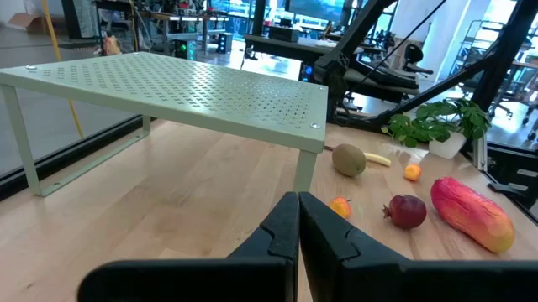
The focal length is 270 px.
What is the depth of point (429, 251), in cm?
34.1
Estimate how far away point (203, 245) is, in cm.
29.7
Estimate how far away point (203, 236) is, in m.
0.310
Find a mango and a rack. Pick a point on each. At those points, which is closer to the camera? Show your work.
Mango: at (471, 213), depth ≈ 36.5 cm
Rack: at (176, 84), depth ≈ 29.8 cm
Compare the depths: 29.8 < 36.5
Answer: rack
